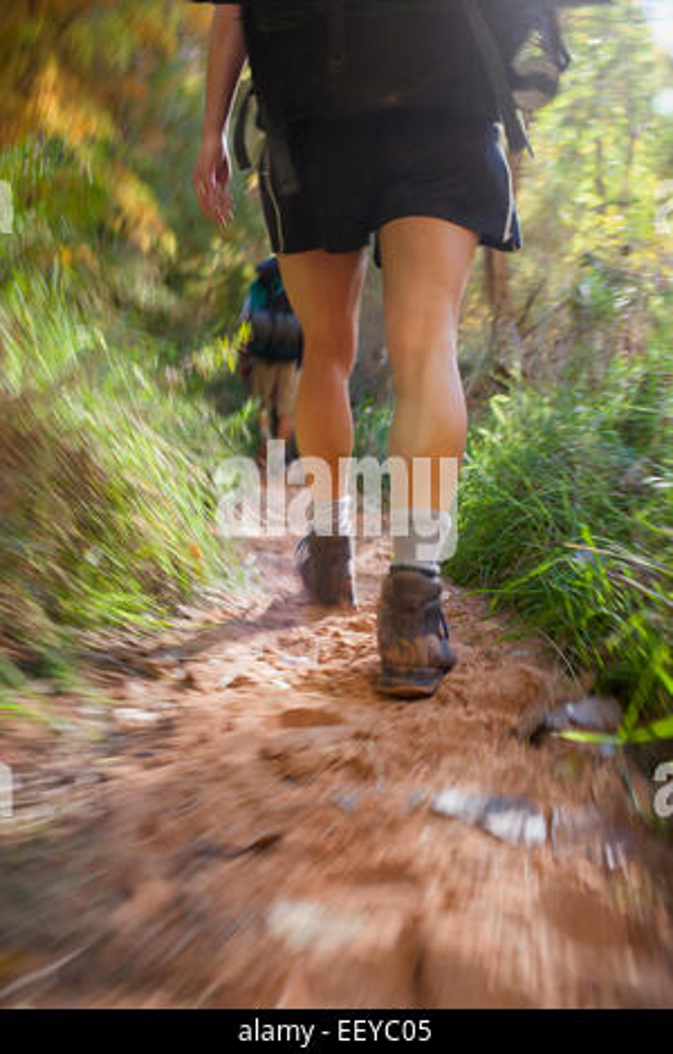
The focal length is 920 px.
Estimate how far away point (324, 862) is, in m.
0.79
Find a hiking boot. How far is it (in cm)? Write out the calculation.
Pixel: (413, 633)
Edge pixels: (411, 568), (413, 698)
Size in the image = sqrt((413 - 411)^2 + (698 - 568)^2) = 130 px
True size ≈ 16.3 cm
Distance from the camera = focal length * true size / size in the image = 920 * 16.3 / 130 = 115.4 cm
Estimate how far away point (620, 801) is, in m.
0.87
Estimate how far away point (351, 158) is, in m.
1.21
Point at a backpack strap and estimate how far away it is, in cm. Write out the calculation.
Pixel: (241, 131)
Edge pixels: (241, 169), (250, 84)
Size in the image = sqrt((250 - 241)^2 + (169 - 84)^2) = 85 px
True size ≈ 13.4 cm
Distance from the camera = focal length * true size / size in the image = 920 * 13.4 / 85 = 145.0 cm
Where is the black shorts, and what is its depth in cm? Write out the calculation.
Pixel: (391, 180)
Edge pixels: (261, 191), (510, 171)
Size in the image = sqrt((510 - 261)^2 + (191 - 171)^2) = 250 px
True size ≈ 32.6 cm
Distance from the camera = focal length * true size / size in the image = 920 * 32.6 / 250 = 120.0 cm
